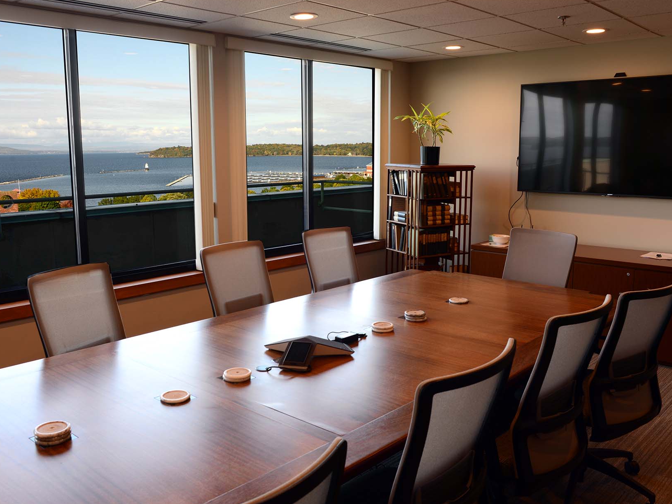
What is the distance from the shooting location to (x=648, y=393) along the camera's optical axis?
2957mm

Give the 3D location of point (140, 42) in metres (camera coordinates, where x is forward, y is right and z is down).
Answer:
(4.92, -1.57, -1.69)

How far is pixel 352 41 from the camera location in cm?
558

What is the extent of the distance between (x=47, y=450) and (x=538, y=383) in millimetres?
1631

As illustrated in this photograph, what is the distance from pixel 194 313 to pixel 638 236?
3.98m

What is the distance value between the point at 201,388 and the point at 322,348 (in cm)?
56

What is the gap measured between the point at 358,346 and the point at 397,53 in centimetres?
432

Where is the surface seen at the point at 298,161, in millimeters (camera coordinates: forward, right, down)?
(6260, -384, -919)

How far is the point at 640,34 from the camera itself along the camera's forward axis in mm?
5163

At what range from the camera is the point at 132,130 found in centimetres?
497

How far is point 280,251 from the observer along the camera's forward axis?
6.07 m

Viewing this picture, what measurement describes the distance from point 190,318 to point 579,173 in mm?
3767

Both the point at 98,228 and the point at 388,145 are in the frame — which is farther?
the point at 388,145

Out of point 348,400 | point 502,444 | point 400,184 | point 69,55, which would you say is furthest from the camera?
point 400,184

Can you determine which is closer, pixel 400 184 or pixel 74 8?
pixel 74 8

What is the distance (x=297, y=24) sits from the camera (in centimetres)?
473

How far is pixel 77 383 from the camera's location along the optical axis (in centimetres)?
225

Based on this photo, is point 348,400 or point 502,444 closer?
point 348,400

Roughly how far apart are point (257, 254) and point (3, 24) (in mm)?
2408

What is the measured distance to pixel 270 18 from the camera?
4533mm

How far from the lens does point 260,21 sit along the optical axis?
4.64 m

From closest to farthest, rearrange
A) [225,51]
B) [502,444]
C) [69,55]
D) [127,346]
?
[127,346] → [502,444] → [69,55] → [225,51]

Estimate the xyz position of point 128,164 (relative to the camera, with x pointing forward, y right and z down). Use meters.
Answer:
(5.01, -1.70, -0.72)
